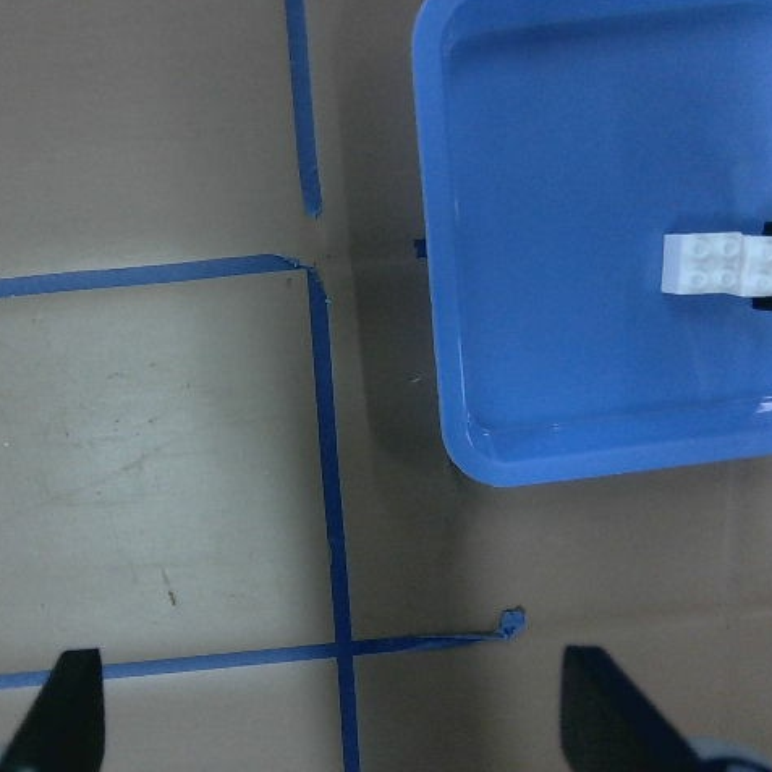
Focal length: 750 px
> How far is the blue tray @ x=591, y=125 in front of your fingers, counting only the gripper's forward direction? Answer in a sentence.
In the gripper's forward direction, the gap from the tips to the blue tray @ x=591, y=125 measures 26.5 centimeters.
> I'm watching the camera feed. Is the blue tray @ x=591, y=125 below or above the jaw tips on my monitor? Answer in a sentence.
The blue tray @ x=591, y=125 appears above the jaw tips in the 2D image.
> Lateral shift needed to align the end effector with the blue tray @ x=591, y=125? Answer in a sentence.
Laterally, the blue tray @ x=591, y=125 lies away from the gripper tips by 15.4 centimeters to the right.
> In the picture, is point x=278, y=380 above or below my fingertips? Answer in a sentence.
Point x=278, y=380 appears above the fingertips in the picture.
